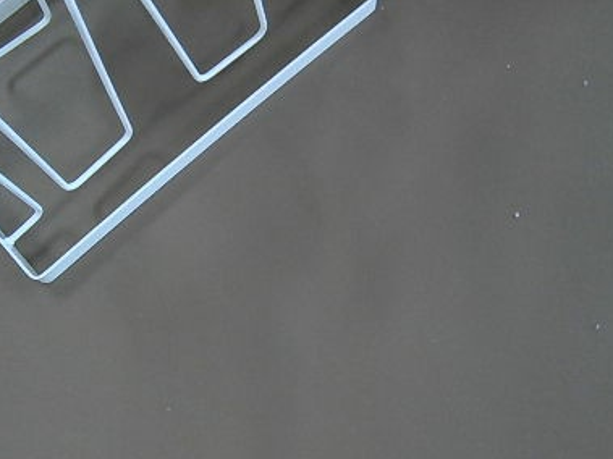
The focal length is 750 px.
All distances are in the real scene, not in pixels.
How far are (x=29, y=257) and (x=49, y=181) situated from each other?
0.040m

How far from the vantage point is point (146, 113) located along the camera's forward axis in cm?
39.1

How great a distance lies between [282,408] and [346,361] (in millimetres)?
39

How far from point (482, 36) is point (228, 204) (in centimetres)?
15.6

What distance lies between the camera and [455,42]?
0.398 meters

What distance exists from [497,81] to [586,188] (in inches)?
2.74

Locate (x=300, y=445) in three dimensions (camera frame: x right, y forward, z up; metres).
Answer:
(-0.003, 0.356, -0.104)

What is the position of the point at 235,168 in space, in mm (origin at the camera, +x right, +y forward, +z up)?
(-36, 385, 31)

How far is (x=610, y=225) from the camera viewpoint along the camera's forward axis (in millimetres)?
377

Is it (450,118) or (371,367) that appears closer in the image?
(371,367)

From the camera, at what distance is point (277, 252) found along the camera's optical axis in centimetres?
37.6

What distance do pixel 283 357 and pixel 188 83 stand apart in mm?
150

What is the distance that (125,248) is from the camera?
0.377m

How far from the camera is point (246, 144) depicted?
388 millimetres

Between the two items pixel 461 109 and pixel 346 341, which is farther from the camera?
pixel 461 109

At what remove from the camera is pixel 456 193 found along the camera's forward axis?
381 millimetres

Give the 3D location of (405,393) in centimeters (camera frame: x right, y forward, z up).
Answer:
(4.8, 36.1, -7.9)

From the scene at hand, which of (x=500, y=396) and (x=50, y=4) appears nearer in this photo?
(x=500, y=396)

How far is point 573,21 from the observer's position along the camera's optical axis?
0.400 metres

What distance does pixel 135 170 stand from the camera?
1.264 feet

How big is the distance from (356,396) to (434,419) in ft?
0.126
